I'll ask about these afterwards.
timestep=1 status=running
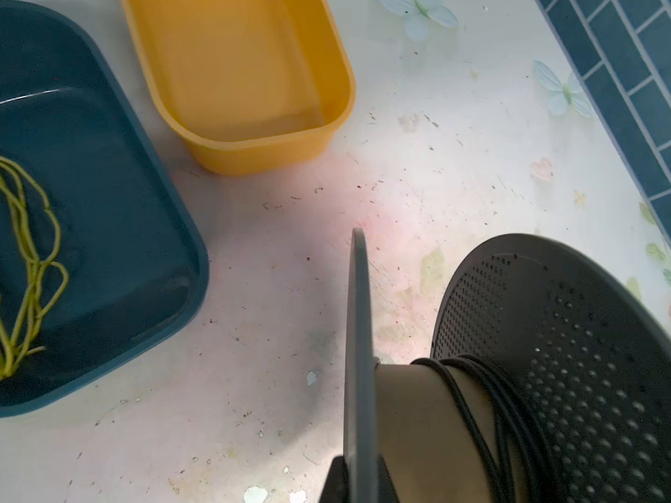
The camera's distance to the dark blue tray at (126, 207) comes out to 11 in.
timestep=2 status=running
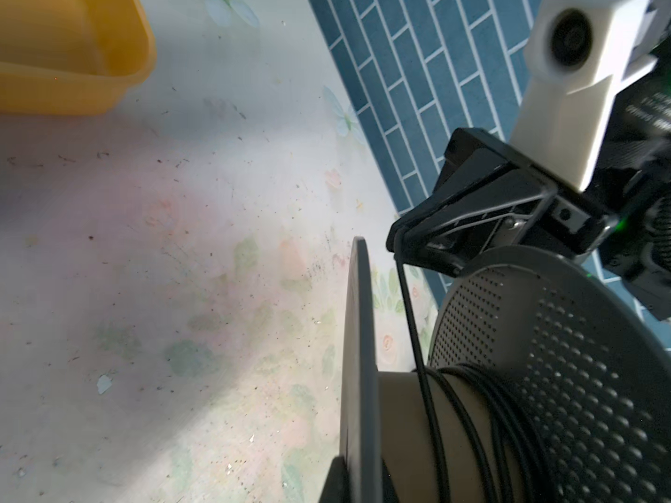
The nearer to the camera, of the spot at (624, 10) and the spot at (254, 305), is the spot at (624, 10).
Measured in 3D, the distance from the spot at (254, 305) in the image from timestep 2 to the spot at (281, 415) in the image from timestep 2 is 5 in.
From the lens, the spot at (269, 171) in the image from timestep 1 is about 13 in away.
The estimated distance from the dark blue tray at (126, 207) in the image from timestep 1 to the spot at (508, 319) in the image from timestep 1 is 12 in.
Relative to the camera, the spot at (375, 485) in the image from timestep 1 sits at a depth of 2 in.
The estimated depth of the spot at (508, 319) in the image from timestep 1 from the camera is 5 in.
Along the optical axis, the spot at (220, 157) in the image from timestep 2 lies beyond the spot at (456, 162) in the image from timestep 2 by 7 in.
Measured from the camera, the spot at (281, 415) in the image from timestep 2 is 13 in away.
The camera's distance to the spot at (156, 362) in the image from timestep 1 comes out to 10 in.
